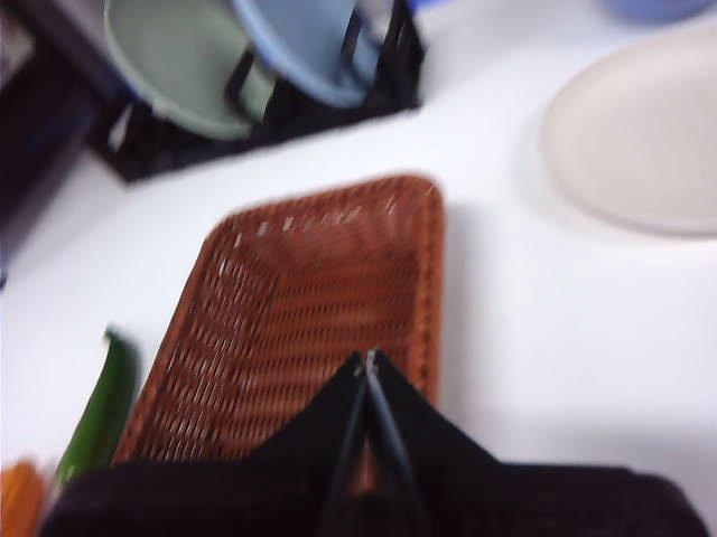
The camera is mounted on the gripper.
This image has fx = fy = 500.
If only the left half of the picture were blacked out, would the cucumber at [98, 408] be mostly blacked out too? yes
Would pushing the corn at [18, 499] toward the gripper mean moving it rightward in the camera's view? yes
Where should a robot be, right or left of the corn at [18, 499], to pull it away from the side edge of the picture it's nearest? right
